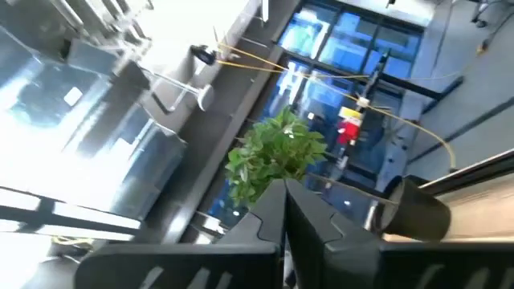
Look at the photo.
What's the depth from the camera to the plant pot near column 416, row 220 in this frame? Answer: approx. 47.1 cm
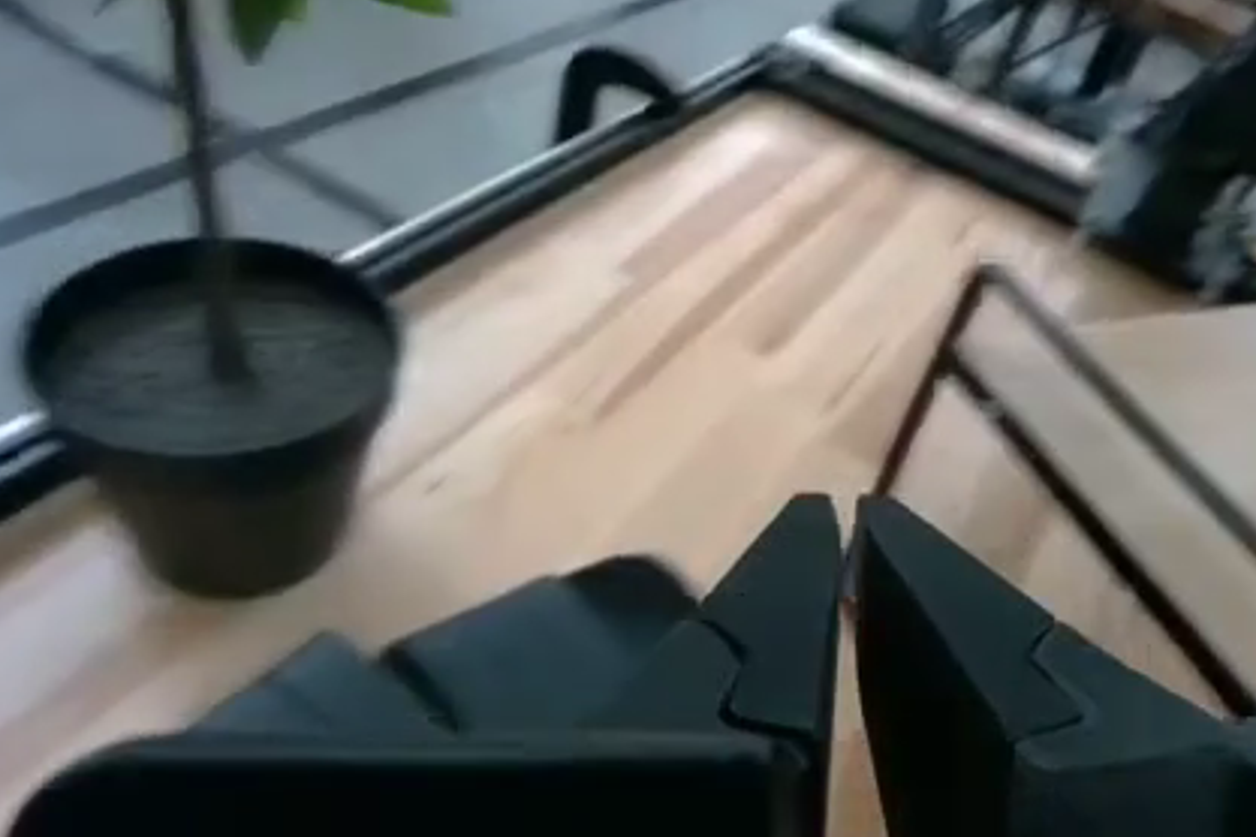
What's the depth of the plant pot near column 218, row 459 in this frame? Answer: approx. 30.7 cm
